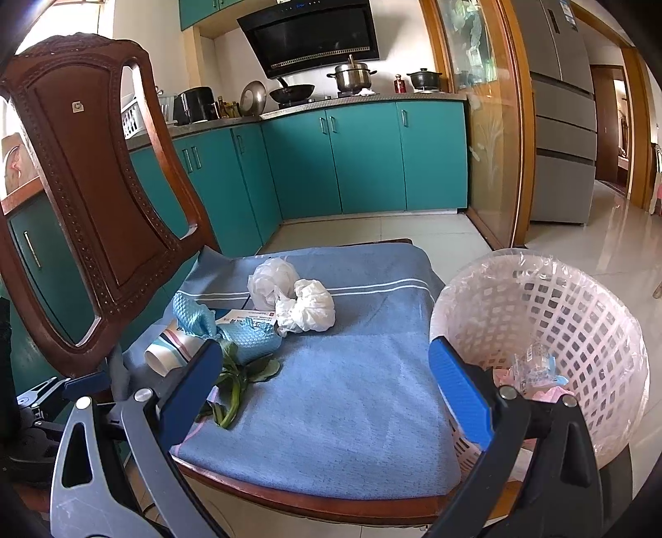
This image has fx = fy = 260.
Operator: depth of the point at [135, 257]
A rough figure will do. Spell it out.
Robot: Thirty-one centimetres
Operator: depth of the point at [460, 191]
A rough figure will do. Spell it out.
Robot: One hundred forty-two centimetres
Operator: depth of the point at [358, 84]
A rough figure will do. Spell it out.
Robot: One hundred thirty-three centimetres
Operator: depth of the point at [219, 254]
A rough figure will do. Spell it out.
Robot: Forty-eight centimetres
Operator: depth of the point at [303, 469]
A rough figure will do. Spell it out.
Robot: Sixteen centimetres
Operator: depth of the point at [112, 272]
A rough figure will do. Spell it out.
Robot: Twenty-seven centimetres
Operator: What distance separates the point at [460, 191] from the point at [219, 254]? A rough figure will do. Spell it out.
Robot: One hundred forty-nine centimetres
Operator: What is the true 3D distance from the point at [229, 230] to the point at [358, 84]? A rough figure will do. Spell it out.
Robot: One hundred twenty-three centimetres
